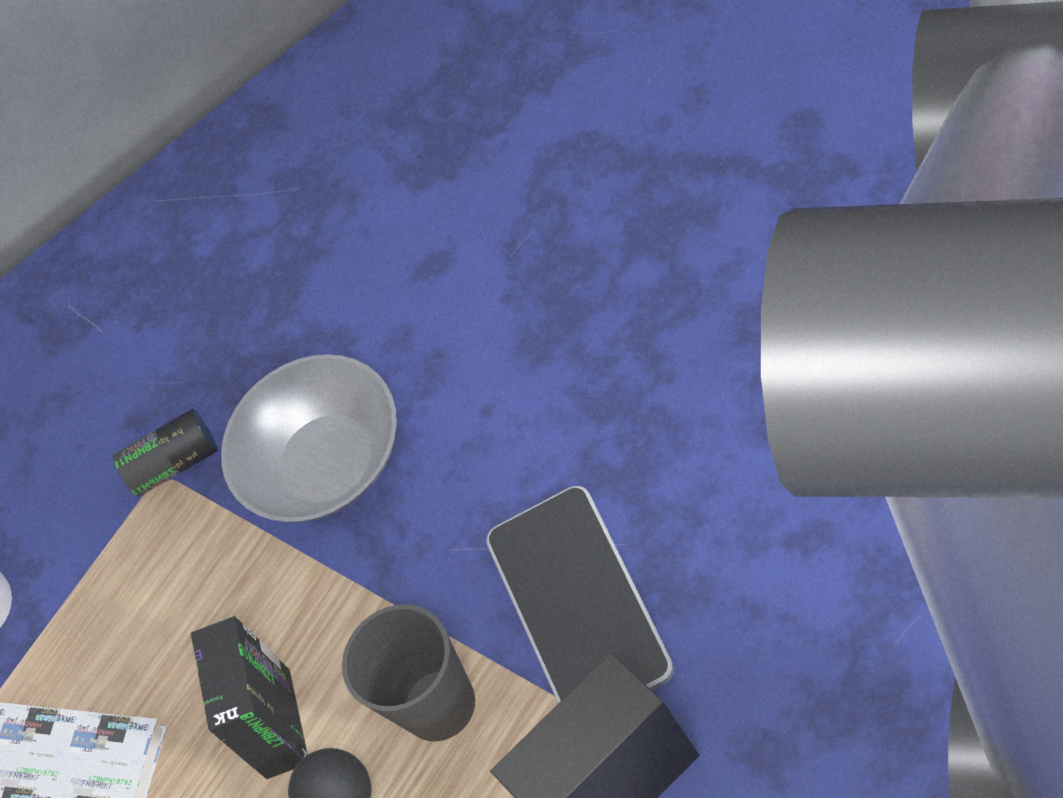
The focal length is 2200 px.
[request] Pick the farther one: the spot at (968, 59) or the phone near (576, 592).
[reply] The phone near (576, 592)
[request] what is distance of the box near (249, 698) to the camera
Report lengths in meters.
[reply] About 1.3 m
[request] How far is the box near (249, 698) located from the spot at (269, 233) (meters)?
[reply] About 0.4 m
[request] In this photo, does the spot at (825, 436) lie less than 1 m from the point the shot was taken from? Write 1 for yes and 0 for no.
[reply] 1
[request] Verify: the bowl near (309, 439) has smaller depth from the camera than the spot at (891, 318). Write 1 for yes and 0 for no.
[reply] 0
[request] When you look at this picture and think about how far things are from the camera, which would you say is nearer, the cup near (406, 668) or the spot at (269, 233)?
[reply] The cup near (406, 668)
